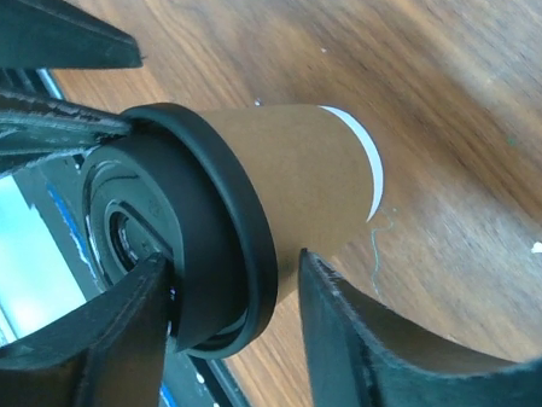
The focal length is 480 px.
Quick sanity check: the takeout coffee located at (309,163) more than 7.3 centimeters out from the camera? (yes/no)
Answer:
Yes
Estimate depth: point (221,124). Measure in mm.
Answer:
138 millimeters
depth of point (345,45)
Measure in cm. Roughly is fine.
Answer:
20 centimeters
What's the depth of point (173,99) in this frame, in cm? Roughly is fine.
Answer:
28 centimeters
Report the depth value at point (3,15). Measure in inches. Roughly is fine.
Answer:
5 inches
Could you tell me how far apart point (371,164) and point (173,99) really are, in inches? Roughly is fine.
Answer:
6 inches
